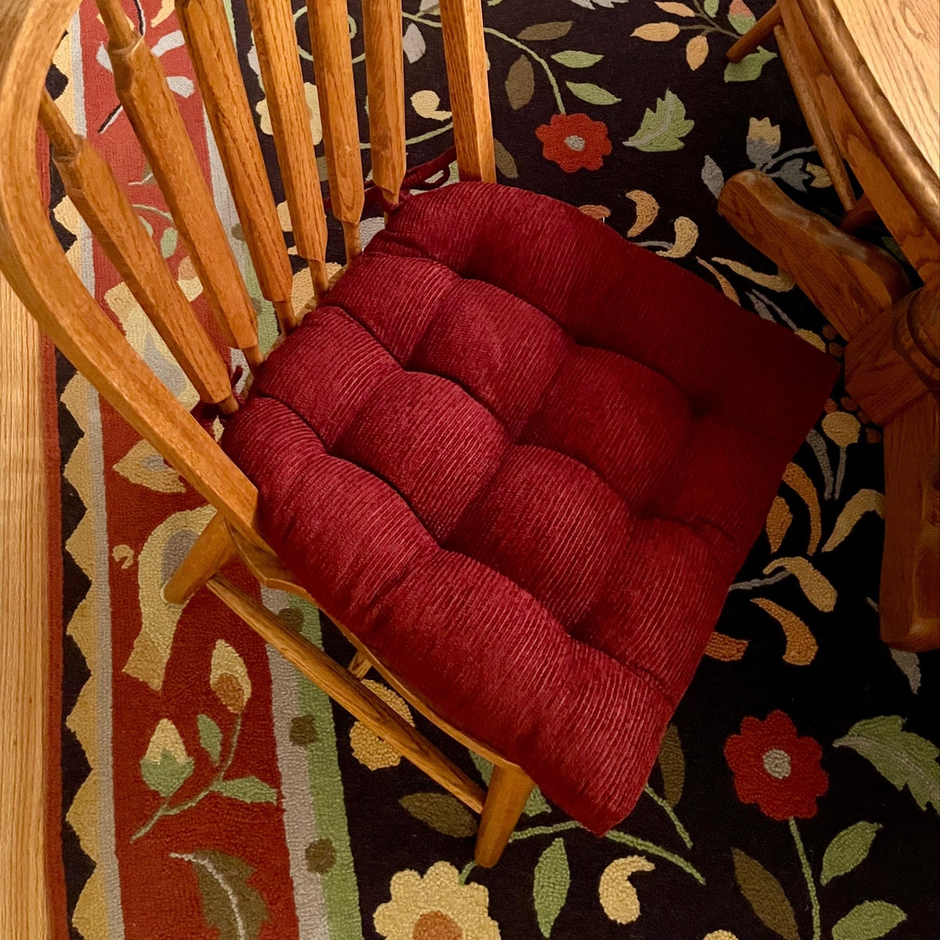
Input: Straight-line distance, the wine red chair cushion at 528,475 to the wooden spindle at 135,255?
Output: They're about 311mm apart.
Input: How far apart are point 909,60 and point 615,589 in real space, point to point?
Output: Around 408mm.
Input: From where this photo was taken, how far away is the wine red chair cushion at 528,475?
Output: 855mm or so.
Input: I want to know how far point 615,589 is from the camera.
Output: About 832mm from the camera.
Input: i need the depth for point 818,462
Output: Somewhere near 1246mm.
